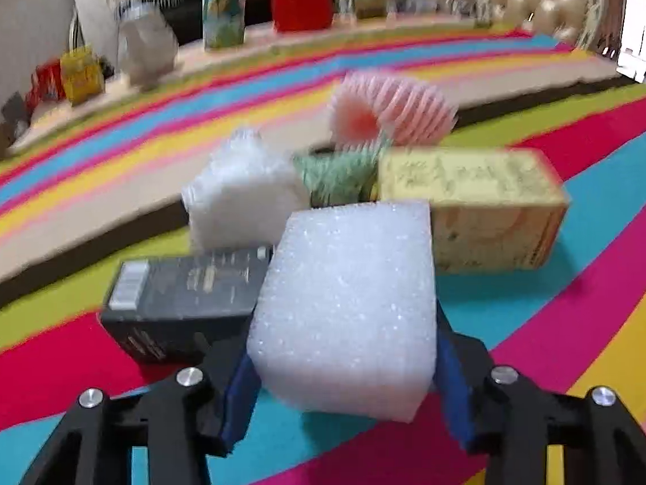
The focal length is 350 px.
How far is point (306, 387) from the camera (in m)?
0.095
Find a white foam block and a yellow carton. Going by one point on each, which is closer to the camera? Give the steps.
White foam block: at (350, 304), depth ≈ 10.0 cm
Yellow carton: at (481, 207), depth ≈ 15.8 cm
Depths: 10.0 < 15.8
Closer: white foam block
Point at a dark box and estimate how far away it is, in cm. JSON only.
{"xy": [178, 298], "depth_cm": 13.6}
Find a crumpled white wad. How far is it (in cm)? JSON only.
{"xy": [241, 189], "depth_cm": 15.8}
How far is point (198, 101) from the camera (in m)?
0.422
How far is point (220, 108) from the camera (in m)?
0.395
